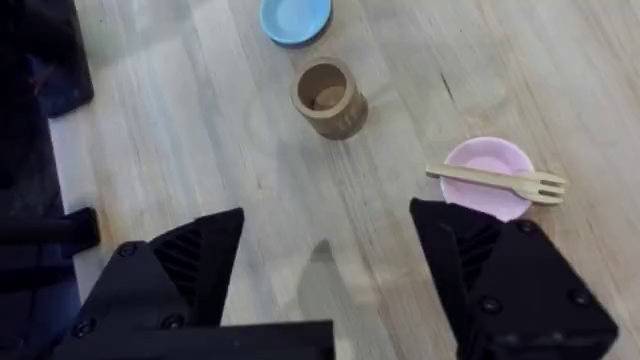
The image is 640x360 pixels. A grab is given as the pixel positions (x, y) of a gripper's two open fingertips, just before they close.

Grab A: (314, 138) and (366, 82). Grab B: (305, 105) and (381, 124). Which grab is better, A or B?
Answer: A

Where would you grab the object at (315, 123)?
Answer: [[293, 121], [366, 80]]

